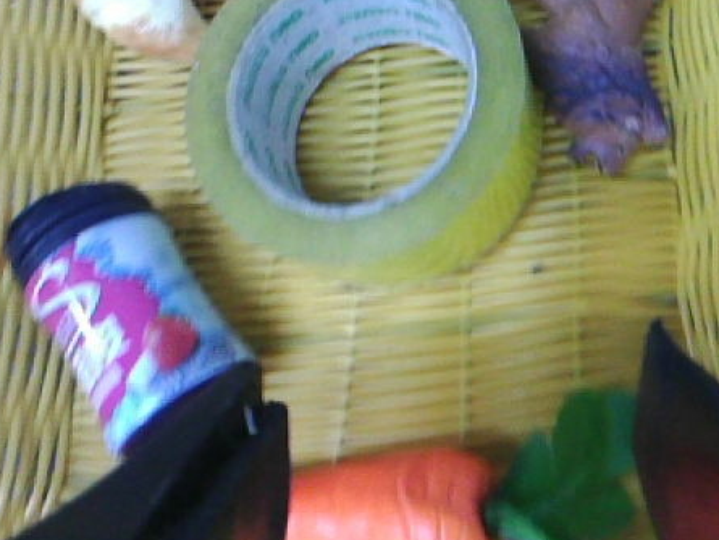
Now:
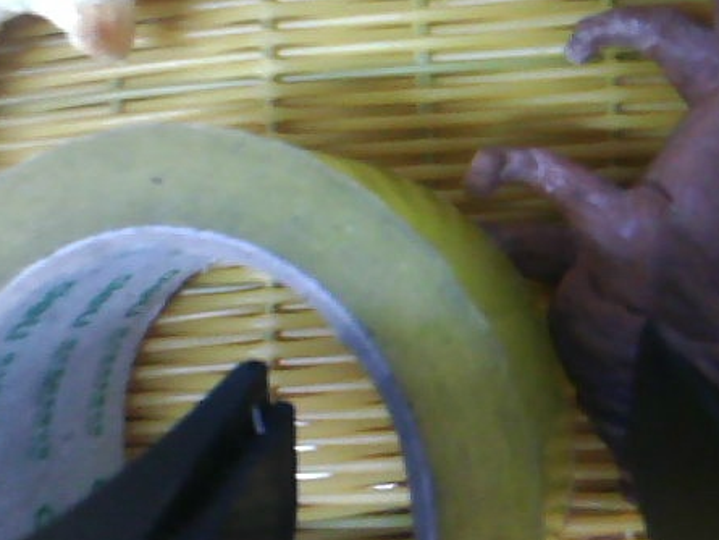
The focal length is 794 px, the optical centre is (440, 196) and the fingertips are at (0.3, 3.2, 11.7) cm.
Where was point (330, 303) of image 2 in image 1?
out of view
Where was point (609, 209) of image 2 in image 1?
out of view
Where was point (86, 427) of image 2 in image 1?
[281, 132]
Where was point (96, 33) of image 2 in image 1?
out of view
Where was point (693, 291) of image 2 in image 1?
[594, 21]
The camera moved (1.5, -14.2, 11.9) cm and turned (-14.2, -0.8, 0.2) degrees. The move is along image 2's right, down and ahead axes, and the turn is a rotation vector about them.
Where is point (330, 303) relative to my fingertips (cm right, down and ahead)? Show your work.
Same point in image 1: out of view, so can't triangulate
Depth ≈ 11.0 cm
Right of the camera = (x - centre x) × depth / focal length = (330 - 440) × 11.0 / 794 = -1.5 cm
Down from the camera = (y - centre y) × depth / focal length = (303 - 196) × 11.0 / 794 = 1.5 cm
Offset = (right, down, depth) - fingertips = (-1.5, 1.5, 11.0) - (0.3, 3.2, 11.7) = (-1.8, -1.7, -0.7) cm
Between the fingers? no
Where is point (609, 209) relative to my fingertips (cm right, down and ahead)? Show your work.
Same point in image 1: out of view, so can't triangulate
Depth ≈ 13.4 cm
Right of the camera = (x - centre x) × depth / focal length = (609 - 440) × 13.4 / 794 = 2.9 cm
Down from the camera = (y - centre y) × depth / focal length = (209 - 196) × 13.4 / 794 = 0.2 cm
Offset = (right, down, depth) - fingertips = (2.9, 0.2, 13.4) - (0.3, 3.2, 11.7) = (2.6, -3.0, 1.7) cm
Between the fingers? no
